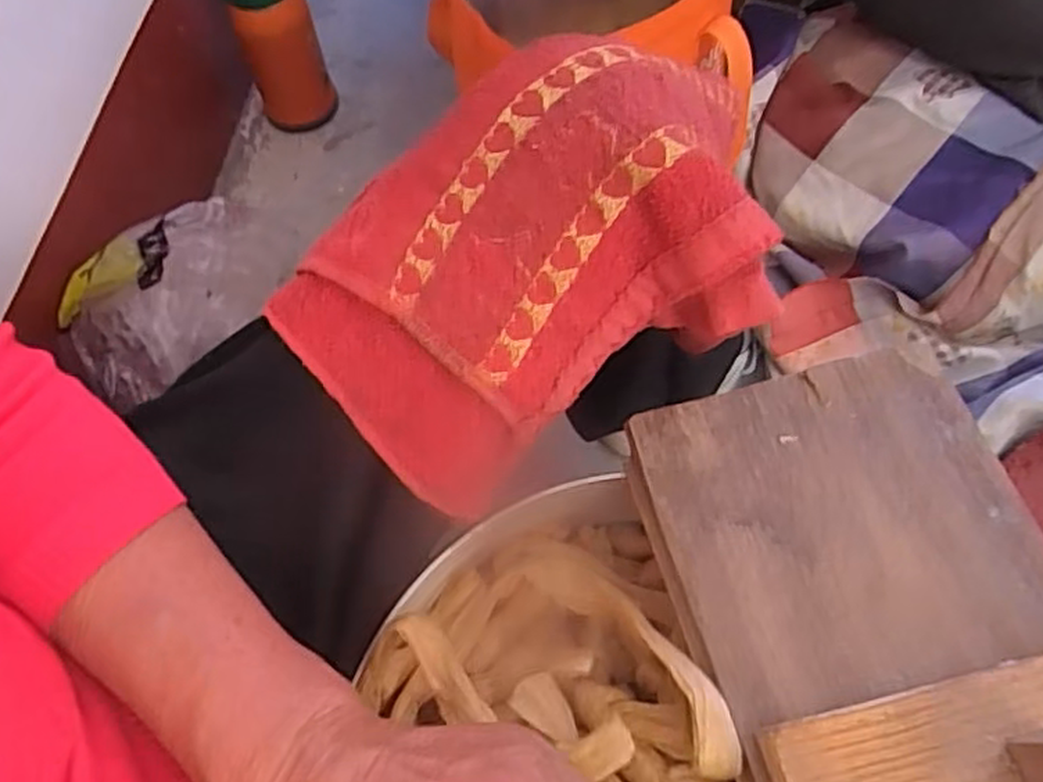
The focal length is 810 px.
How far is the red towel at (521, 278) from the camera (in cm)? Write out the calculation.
Opposite edges: (313, 376), (733, 96)
Actual span ≈ 21.2 cm
Apparent span = √((733 - 313)² + (376 - 96)²) = 505 px
Distance = focal length × actual span / apparent span = 810 × 21.2 / 505 = 34.0 cm
